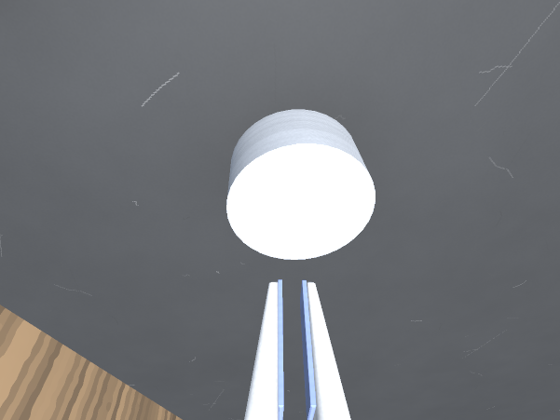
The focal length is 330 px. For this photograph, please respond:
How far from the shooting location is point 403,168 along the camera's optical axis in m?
0.14

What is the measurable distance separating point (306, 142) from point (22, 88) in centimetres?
9.5

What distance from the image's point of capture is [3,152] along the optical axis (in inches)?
4.84

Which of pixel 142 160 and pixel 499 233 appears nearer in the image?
pixel 142 160

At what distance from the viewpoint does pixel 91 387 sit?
0.61 meters

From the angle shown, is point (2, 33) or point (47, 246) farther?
point (47, 246)

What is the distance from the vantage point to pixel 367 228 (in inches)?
6.27

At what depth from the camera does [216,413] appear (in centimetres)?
29.8

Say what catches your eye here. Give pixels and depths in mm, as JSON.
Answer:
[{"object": "cylinder", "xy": [298, 186], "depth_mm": 109}]

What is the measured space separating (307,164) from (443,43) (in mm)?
60

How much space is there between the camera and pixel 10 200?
5.39 inches

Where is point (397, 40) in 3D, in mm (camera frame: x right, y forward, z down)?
(38, 106, -54)

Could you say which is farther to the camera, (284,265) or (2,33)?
(284,265)

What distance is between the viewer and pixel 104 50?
10.3 cm

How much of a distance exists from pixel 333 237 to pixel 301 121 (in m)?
0.04

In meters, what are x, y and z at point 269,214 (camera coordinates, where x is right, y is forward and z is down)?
(-0.004, 0.116, 0.002)

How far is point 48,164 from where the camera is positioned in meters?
0.13

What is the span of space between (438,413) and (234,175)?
355mm
